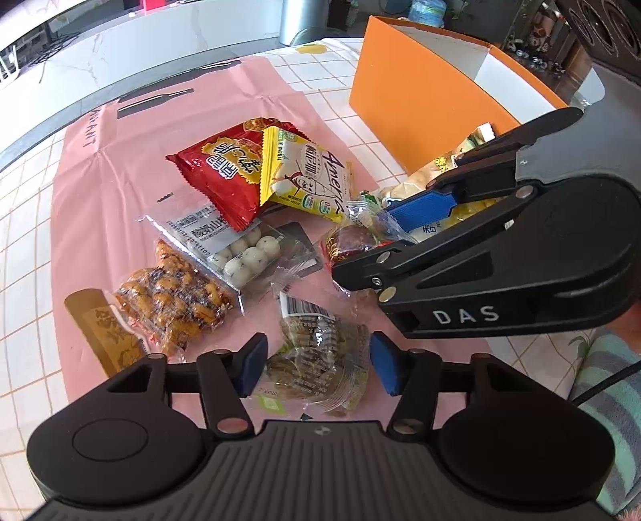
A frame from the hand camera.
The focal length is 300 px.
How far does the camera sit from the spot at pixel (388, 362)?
about 10.8 centimetres

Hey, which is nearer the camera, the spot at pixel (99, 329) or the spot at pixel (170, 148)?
the spot at pixel (99, 329)

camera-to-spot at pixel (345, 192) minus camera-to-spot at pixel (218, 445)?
about 16.2 centimetres

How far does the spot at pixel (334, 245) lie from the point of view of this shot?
about 16.7 centimetres

